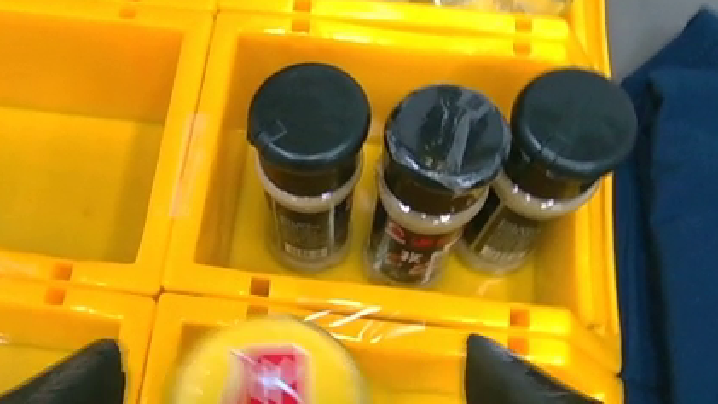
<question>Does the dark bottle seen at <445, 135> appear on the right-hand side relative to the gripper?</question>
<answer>Yes</answer>
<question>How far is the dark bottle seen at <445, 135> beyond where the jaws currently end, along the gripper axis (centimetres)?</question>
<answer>Around 8.9cm</answer>
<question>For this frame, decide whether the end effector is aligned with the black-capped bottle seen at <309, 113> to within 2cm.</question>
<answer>Yes</answer>
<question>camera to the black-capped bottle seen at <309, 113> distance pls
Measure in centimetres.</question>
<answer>Around 21.7cm</answer>
